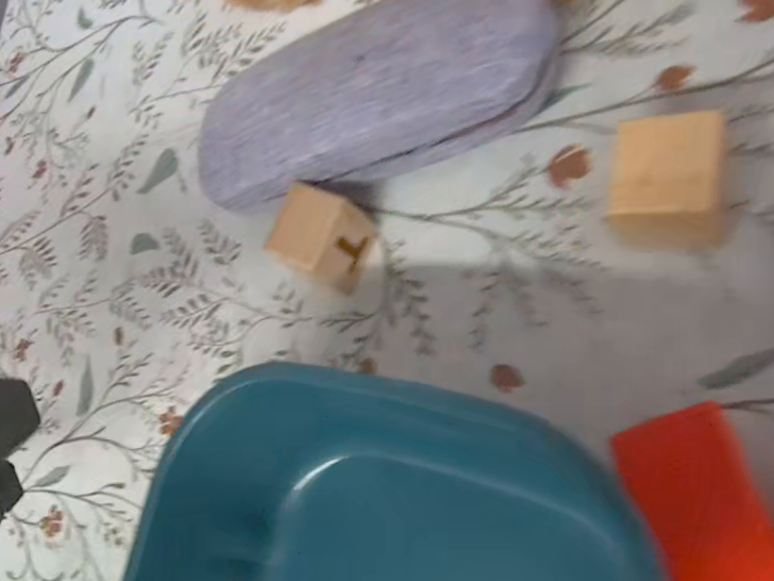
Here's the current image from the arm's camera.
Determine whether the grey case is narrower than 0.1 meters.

yes

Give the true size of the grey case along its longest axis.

Taking its longest dimension, the grey case measures about 0.155 meters.

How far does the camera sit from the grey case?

The range from the camera to the grey case is 0.256 meters.

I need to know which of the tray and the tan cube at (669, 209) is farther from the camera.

From the camera's viewpoint, the farther of the tray and the tan cube at (669, 209) is the tray.

